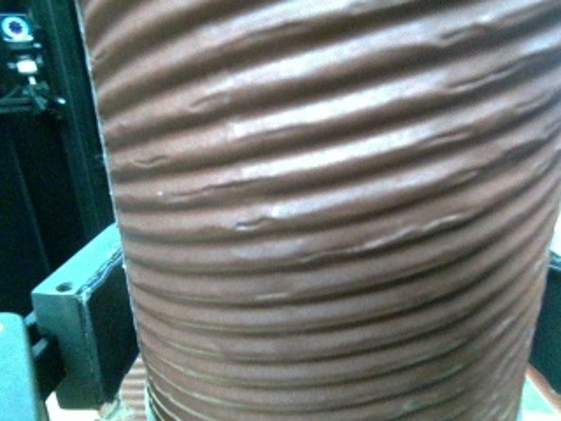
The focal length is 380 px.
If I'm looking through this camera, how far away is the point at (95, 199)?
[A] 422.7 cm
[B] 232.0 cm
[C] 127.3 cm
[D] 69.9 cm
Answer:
C
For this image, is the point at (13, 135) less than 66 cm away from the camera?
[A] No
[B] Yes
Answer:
A
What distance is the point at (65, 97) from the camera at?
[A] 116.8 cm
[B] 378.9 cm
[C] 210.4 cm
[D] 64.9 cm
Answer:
A
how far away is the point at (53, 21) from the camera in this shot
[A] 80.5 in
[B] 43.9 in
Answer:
B
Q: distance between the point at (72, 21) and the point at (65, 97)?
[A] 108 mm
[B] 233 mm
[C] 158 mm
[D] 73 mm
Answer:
B
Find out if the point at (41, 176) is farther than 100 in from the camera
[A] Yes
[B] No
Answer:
B
